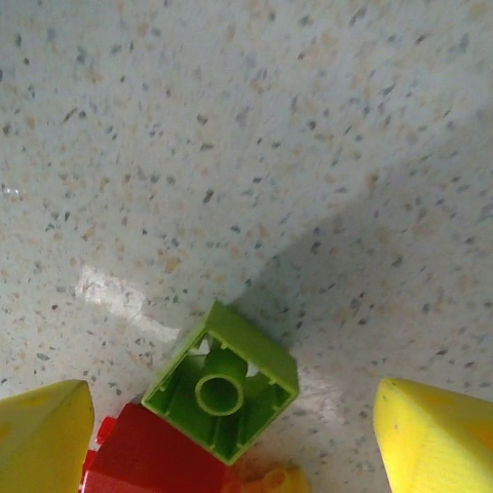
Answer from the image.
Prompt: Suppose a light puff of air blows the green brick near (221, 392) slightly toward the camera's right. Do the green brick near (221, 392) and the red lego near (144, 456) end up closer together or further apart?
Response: further apart

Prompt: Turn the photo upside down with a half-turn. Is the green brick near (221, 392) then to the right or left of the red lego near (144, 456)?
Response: left

